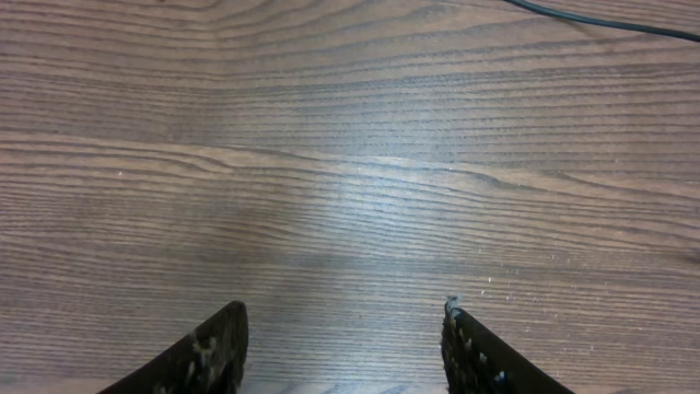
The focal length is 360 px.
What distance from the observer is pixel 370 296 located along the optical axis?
10.02 inches

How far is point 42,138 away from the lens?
236mm

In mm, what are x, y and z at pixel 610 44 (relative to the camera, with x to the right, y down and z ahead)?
(206, -122, 278)

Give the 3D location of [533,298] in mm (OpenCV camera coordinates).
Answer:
(137, 76, 266)

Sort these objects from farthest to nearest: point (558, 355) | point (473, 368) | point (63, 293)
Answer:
point (558, 355) > point (63, 293) > point (473, 368)

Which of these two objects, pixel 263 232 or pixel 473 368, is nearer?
pixel 473 368

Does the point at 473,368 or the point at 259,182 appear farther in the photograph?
the point at 259,182

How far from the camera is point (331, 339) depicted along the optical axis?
251 mm

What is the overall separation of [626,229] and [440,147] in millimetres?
162

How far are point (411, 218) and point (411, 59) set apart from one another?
0.384 feet

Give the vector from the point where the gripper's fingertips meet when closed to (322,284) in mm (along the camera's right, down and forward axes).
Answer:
(-20, 27, 156)

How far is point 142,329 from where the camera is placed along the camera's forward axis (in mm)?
239

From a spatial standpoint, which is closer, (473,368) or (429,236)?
(473,368)

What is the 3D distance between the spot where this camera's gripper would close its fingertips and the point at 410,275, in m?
0.170

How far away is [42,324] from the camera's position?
0.764ft

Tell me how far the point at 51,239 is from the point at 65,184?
3.7 cm

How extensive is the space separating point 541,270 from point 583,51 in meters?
0.174

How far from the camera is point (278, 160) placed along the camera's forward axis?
0.251 meters

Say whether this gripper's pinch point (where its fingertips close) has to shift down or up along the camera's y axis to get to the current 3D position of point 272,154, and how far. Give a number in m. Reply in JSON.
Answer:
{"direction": "up", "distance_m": 0.064}

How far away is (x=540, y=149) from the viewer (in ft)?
0.886

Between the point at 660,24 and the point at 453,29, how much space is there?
17.2cm

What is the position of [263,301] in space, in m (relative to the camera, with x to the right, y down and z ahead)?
(-0.061, 0.072, 0.247)

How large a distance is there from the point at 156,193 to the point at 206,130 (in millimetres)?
54

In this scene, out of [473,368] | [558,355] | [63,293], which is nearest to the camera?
[473,368]

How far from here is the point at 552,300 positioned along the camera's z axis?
26.8cm

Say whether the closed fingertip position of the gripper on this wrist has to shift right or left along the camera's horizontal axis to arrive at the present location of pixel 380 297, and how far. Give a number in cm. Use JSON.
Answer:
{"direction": "right", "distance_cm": 2.2}

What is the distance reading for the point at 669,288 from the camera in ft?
0.910
